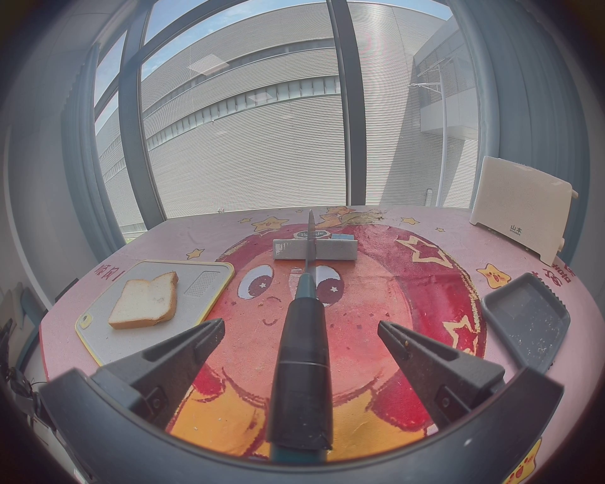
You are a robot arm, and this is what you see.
point (232, 301) camera distance - 0.17 metres
more remote of point (387, 246) and point (262, 368) - Point (387, 246)
farther from viewpoint point (263, 260) vs point (246, 239) - Point (246, 239)
line length point (208, 271) to point (230, 102) - 0.89 metres
closer one (point (230, 102), point (208, 271)) - Point (208, 271)
range point (232, 301) to point (387, 246) - 0.23 metres
